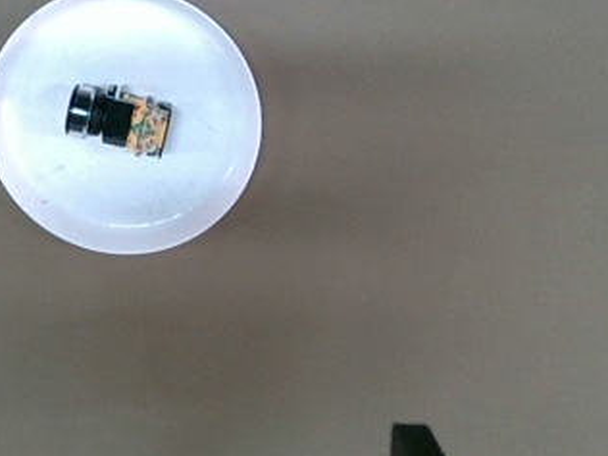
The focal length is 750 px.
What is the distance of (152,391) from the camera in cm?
58.0

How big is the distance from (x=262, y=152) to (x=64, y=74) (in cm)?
14.7

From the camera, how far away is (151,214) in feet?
1.73

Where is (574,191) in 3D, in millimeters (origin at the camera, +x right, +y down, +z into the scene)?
(194, -27, 559)

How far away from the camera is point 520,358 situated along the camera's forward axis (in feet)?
1.98

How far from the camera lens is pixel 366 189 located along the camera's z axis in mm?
541

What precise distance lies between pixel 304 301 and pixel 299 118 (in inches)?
5.50

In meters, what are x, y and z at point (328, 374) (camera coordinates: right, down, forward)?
(0.017, 0.112, 0.591)

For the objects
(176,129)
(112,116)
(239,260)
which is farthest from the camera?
(239,260)

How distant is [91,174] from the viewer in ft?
1.68

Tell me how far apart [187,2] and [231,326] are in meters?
0.24

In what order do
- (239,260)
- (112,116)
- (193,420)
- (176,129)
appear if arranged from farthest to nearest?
(193,420) → (239,260) → (176,129) → (112,116)

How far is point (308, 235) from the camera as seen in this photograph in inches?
21.61

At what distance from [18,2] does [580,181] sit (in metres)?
0.41

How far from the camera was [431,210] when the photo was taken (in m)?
0.55

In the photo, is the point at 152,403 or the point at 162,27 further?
the point at 152,403

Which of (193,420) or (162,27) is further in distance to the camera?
(193,420)

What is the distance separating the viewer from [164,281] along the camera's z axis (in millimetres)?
549

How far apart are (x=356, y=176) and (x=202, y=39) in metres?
0.15

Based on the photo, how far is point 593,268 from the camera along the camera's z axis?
583 mm

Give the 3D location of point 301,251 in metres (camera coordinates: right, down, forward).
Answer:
(-0.003, 0.016, 0.552)

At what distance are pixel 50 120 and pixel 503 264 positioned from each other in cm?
34.5

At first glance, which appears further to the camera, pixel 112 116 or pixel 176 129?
pixel 176 129
